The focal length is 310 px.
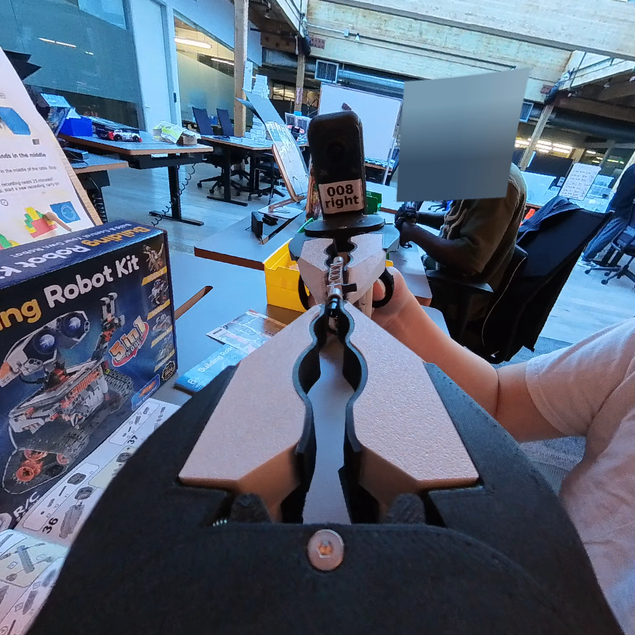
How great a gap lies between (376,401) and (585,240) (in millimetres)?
1303

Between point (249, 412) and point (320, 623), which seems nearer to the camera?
point (320, 623)

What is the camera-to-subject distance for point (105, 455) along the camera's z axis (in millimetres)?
364

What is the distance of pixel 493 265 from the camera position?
103.4cm

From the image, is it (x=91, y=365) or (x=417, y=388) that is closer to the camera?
(x=417, y=388)

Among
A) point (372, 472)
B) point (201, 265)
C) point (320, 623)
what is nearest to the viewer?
point (320, 623)

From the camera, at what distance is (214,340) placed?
58.8 cm

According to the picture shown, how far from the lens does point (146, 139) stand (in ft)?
8.889

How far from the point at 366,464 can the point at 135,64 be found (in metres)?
7.126

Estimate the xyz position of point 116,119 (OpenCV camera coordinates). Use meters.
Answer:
(-3.053, -3.009, 5.130)

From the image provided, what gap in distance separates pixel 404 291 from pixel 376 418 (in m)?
0.251

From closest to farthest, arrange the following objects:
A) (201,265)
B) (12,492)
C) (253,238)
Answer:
(12,492) → (201,265) → (253,238)

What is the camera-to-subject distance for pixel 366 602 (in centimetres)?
4.2

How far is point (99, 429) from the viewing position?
1.203ft

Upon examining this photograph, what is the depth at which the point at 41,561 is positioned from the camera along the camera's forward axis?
0.262 meters

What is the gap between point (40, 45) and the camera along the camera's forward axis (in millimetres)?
3954

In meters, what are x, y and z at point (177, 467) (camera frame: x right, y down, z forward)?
(-0.030, 0.033, 0.067)

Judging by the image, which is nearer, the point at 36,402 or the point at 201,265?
the point at 36,402

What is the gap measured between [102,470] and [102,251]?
0.773 feet

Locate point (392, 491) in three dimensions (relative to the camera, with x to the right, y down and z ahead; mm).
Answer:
(17, 38, 64)

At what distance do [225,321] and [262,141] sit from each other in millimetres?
4945

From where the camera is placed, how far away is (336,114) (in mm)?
254
